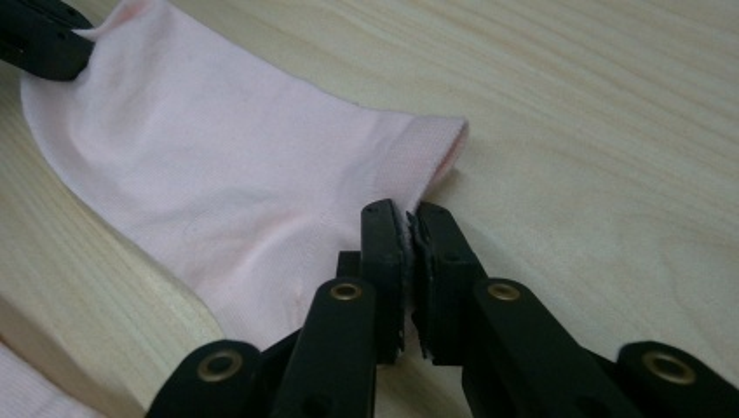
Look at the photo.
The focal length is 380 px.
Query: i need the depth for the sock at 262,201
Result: about 10.7 centimetres
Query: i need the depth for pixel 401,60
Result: about 14.1 centimetres
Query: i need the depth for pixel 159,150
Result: about 12.3 centimetres
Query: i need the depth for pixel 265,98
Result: about 12.8 centimetres
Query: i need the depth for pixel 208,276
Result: about 10.1 centimetres
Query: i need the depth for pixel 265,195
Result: about 10.9 centimetres
